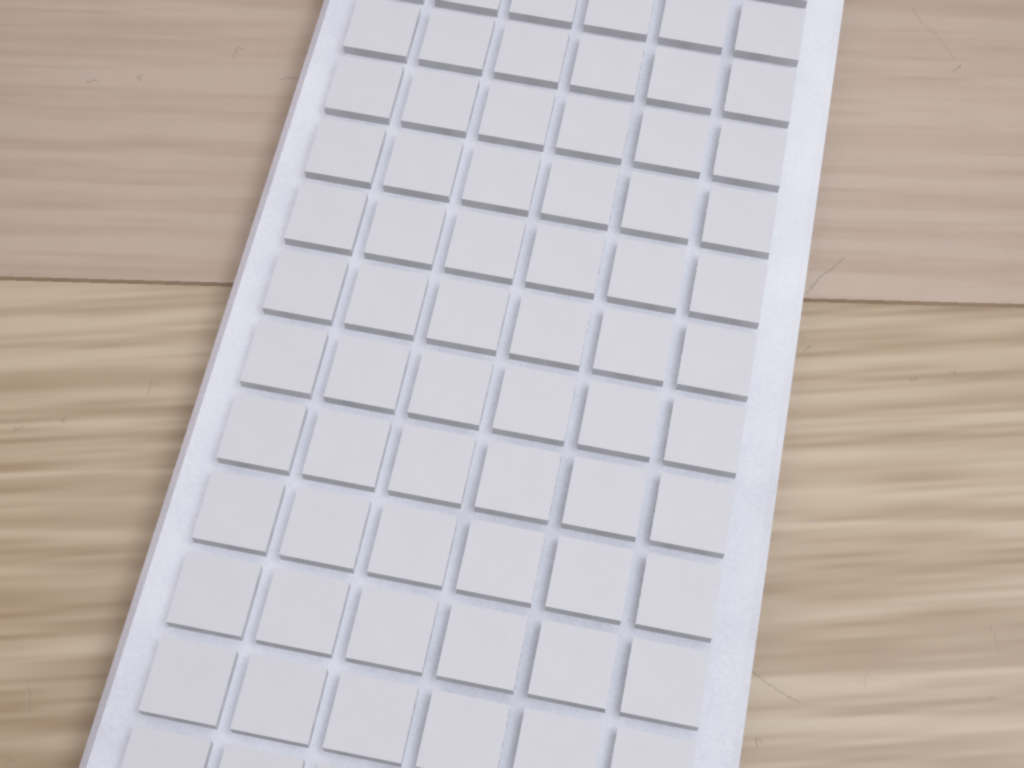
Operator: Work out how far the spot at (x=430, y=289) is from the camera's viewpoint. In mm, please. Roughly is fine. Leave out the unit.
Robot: 384
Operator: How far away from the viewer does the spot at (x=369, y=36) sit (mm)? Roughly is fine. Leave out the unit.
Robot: 413
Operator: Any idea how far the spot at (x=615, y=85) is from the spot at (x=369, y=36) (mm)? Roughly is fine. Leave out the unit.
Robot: 62
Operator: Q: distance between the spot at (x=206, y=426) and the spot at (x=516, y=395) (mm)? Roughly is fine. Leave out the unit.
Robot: 69
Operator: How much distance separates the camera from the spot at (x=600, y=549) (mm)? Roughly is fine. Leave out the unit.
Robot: 352
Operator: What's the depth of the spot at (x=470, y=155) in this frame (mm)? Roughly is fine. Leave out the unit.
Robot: 401
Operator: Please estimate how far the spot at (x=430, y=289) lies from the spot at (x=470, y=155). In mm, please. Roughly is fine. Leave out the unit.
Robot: 38
